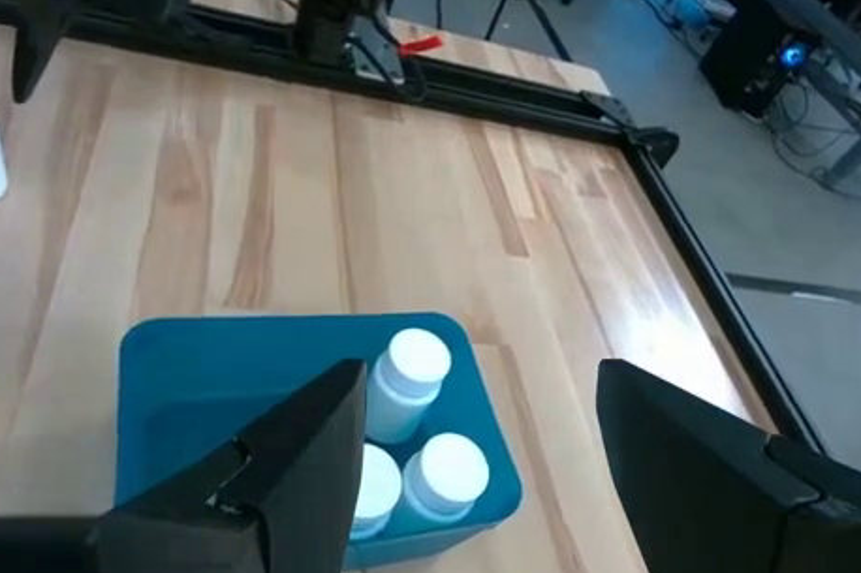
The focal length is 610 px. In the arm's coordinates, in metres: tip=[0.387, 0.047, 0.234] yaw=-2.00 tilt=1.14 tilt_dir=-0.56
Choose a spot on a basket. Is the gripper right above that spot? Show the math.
Basket: pixel (217, 382)
Going straight down, the gripper lands: below the image
Offset right in the image ~ -0.077 m
Offset up in the image ~ 0.140 m
Image right, in the arm's axes = (cos(yaw), sin(yaw)) = (cos(-2.00), sin(-2.00)) = (-0.416, -0.909)
Image up, in the arm's axes = (-sin(yaw), cos(yaw)) = (0.909, -0.416)
Move = offset right * image right + offset up * image up = -0.077 * (-0.416, -0.909) + 0.140 * (0.909, -0.416) = (0.159, 0.012) m
Target = tip + move = (0.387, 0.047) + (0.159, 0.012) = (0.546, 0.059) m
Length of the move = sqrt(0.159**2 + 0.012**2) = 0.159 m
Lined up (within 0.02 m)? 0.159 >= 0.02, so no
